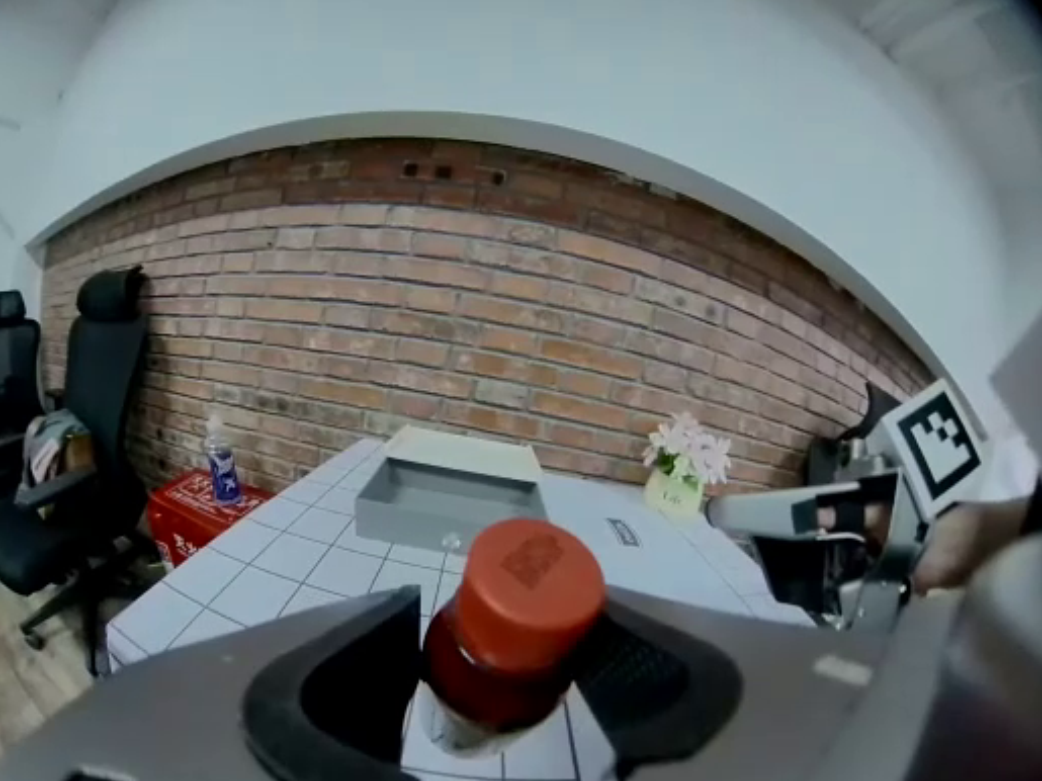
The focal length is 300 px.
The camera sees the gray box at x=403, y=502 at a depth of 18 in.
